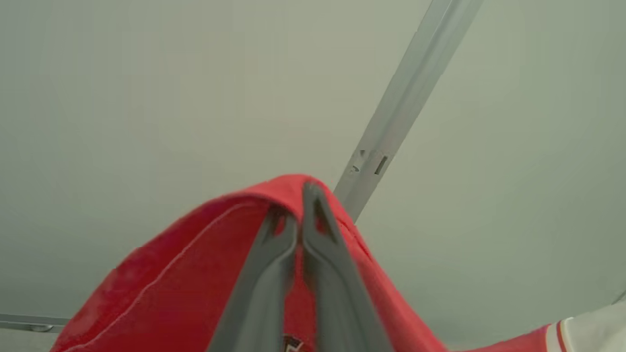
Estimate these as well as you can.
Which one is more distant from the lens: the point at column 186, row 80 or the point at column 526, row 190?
the point at column 526, row 190
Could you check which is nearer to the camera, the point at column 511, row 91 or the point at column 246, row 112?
the point at column 246, row 112
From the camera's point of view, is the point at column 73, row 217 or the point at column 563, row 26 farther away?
the point at column 563, row 26
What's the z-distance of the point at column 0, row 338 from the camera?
21.4cm
